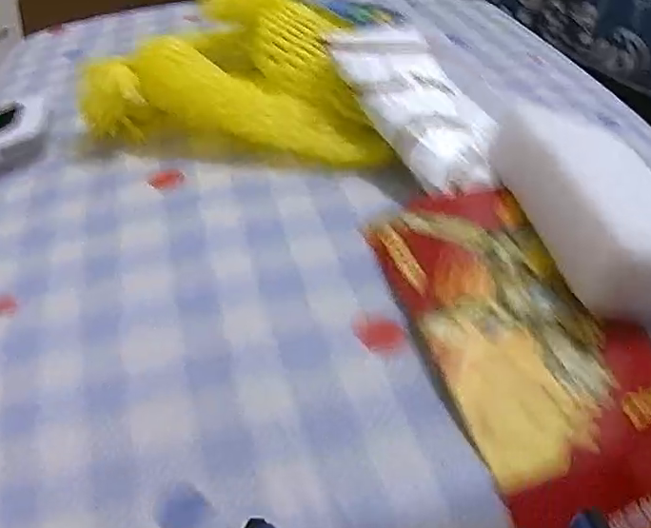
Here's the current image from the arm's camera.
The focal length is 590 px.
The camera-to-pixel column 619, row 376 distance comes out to 6.7 inches.
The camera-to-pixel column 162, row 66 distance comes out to 10.5 inches.
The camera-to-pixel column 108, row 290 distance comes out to 8.0 inches.
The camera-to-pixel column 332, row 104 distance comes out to 10.8 inches.
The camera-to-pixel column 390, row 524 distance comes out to 5.5 inches.
